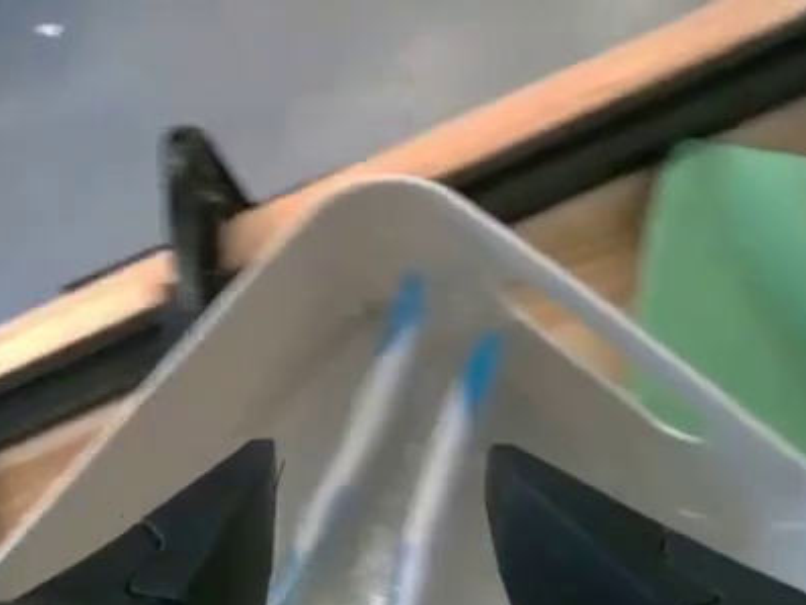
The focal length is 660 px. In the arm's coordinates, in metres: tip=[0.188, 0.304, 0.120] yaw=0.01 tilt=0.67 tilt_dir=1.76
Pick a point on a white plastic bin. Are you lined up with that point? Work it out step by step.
White plastic bin: at (262, 373)
Spot straight below the gripper: (398, 521)
Error right in the picture: about -0.032 m
Error up in the picture: about 0.035 m
Picture right, in the arm's axes = (cos(yaw), sin(yaw)) = (cos(0.01), sin(0.01)) = (1.000, 0.010)
Picture up, in the arm's axes = (-sin(yaw), cos(yaw)) = (-0.010, 1.000)
Move = error right * picture right + error up * picture up = -0.032 * (1.000, 0.010) + 0.035 * (-0.010, 1.000) = (-0.032, 0.035) m
New position = tip + move = (0.188, 0.304) + (-0.032, 0.035) = (0.156, 0.339) m
Distance to move = sqrt((-0.032)^2 + 0.035^2) = 0.047 m
Lined up (within 0.02 m)? 0.047 >= 0.02, so no
